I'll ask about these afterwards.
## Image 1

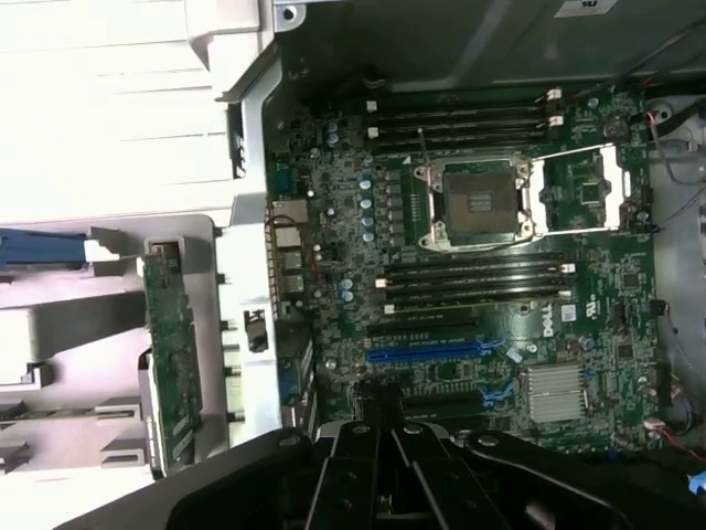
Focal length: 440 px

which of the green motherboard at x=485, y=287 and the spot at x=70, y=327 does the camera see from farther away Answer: The green motherboard at x=485, y=287 is farther.
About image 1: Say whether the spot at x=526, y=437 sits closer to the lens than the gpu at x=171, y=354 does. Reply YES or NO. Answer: NO
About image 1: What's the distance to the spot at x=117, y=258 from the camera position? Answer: That's 34.4 cm.
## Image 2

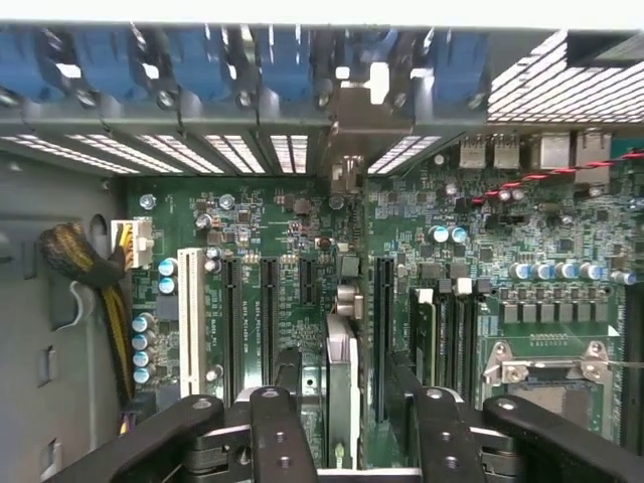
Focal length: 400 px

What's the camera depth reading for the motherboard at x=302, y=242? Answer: Depth: 21.3 cm.
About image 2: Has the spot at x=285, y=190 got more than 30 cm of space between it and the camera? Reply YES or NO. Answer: NO
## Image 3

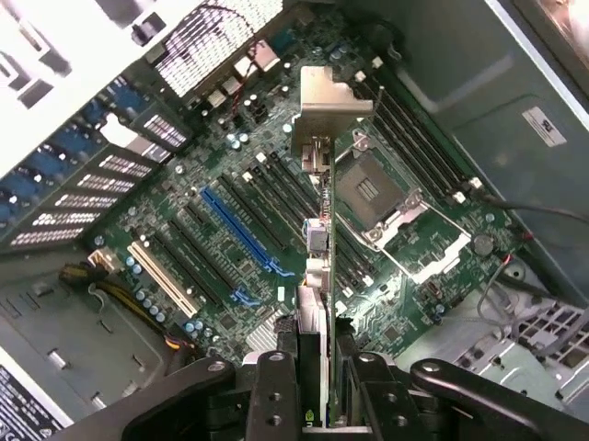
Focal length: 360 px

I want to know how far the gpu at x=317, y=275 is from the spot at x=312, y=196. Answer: Roughly 19.2 cm in a straight line.
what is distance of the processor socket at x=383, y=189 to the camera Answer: Approximately 34.1 cm.
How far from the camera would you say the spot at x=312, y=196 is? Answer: Somewhere near 34.0 cm.
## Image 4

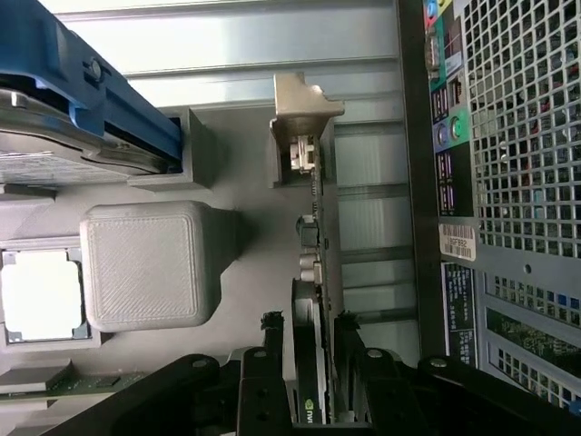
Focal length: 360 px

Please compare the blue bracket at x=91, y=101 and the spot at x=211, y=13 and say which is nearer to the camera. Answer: The blue bracket at x=91, y=101 is nearer the lens.
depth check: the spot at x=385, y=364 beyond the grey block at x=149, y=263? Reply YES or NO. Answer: YES
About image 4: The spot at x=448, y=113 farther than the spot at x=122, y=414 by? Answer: The gap is 11.0 cm.
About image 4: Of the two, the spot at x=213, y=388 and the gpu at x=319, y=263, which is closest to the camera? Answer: the spot at x=213, y=388
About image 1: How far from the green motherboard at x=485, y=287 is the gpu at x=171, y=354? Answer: I get 24.3 cm.
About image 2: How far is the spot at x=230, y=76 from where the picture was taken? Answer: 9.7 cm or so.
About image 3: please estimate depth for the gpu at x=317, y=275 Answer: Roughly 15.4 cm.
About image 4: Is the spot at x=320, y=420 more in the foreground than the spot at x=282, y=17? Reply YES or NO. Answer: YES
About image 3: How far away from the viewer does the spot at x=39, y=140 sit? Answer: Roughly 18.6 cm.
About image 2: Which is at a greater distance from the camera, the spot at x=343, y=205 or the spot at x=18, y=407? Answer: The spot at x=343, y=205 lies farther out.
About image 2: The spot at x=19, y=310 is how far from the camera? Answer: Looks like 14.0 cm.
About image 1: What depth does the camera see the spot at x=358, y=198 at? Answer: Approximately 34.6 cm.
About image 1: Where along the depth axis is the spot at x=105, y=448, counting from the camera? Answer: Depth: 34.2 cm.
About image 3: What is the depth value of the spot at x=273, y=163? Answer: 33.5 cm or so.
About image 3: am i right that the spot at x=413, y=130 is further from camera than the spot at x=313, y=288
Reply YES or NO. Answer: YES
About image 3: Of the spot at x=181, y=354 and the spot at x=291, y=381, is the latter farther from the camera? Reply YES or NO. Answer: NO
